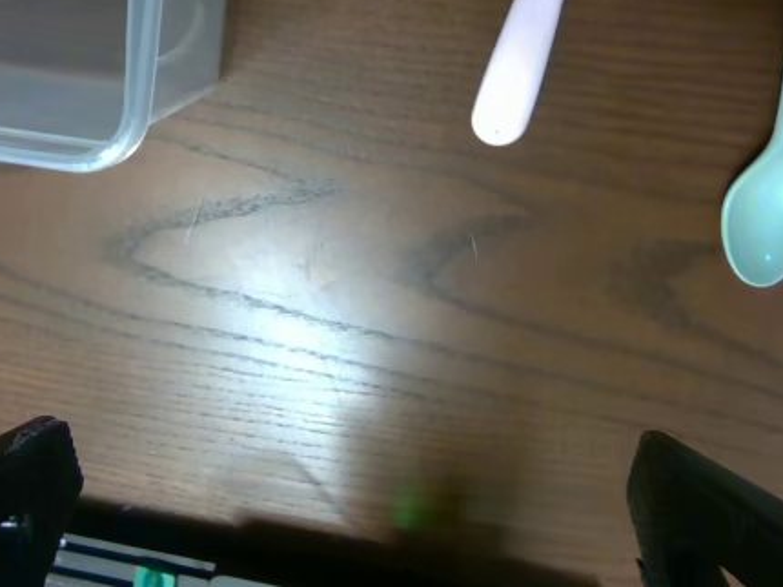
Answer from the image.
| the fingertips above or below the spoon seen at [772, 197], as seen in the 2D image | below |
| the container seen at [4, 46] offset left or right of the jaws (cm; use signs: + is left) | +14.4 |
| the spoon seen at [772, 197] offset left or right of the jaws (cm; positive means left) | -16.3 |
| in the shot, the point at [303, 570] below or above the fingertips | below |
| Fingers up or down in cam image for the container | up |
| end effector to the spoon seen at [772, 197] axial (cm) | 14.2 |
